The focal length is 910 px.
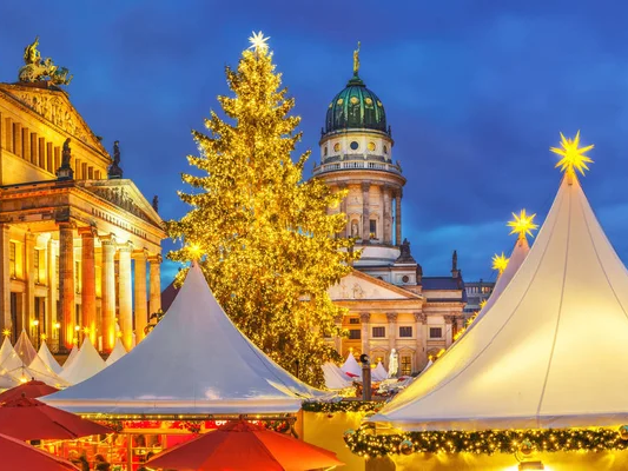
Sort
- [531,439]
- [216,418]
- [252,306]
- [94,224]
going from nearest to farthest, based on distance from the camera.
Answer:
1. [531,439]
2. [216,418]
3. [252,306]
4. [94,224]

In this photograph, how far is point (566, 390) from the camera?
36.2 feet

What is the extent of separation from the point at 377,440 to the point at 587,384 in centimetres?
268

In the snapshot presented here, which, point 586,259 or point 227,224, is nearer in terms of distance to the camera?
point 586,259

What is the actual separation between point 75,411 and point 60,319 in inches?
1339

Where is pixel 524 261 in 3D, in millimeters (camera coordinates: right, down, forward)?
(3031, 381, 13135)

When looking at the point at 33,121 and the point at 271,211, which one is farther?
the point at 33,121

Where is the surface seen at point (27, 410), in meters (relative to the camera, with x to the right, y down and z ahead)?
(-4.87, 2.97, 15.48)

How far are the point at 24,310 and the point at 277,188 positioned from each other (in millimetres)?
30097

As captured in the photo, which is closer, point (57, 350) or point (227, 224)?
point (227, 224)

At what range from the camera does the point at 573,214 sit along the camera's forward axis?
42.9ft

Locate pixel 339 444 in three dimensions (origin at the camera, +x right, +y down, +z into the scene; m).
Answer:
(0.51, 4.10, 17.89)

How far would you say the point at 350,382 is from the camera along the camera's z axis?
165 ft

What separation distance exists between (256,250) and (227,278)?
1165 mm

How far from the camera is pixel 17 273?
174ft

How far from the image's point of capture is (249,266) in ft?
86.9

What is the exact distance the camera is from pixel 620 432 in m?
10.7

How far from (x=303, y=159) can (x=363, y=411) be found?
45.0 ft

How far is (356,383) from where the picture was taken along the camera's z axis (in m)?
46.6

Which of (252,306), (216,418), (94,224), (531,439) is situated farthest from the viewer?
(94,224)

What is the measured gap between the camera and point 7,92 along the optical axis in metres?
50.6

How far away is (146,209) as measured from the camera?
2381 inches

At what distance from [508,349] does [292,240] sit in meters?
15.7
